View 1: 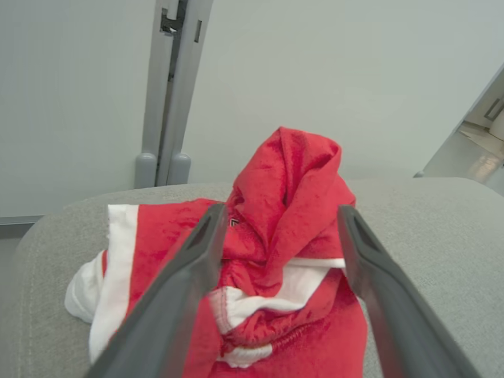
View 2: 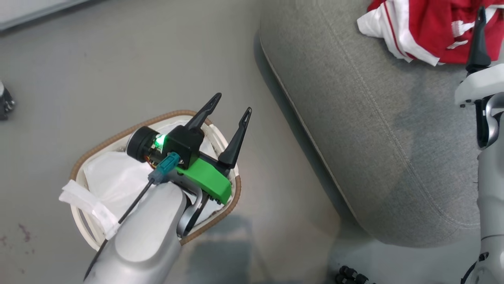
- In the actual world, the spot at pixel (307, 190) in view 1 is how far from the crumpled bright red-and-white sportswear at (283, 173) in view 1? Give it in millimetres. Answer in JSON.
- {"value_mm": 24}
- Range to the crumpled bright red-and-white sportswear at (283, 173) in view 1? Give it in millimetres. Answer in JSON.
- {"value_mm": 182}
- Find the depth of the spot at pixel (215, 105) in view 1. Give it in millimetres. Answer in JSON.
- {"value_mm": 571}
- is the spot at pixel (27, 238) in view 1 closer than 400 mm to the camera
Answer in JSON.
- {"value": true}
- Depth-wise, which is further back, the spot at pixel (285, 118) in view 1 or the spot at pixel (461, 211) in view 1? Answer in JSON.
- {"value": "spot at pixel (285, 118) in view 1"}
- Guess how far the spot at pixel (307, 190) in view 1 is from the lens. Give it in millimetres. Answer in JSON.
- {"value_mm": 165}
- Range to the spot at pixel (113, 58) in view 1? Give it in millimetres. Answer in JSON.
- {"value_mm": 455}
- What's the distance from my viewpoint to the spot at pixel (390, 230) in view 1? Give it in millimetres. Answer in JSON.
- {"value_mm": 381}
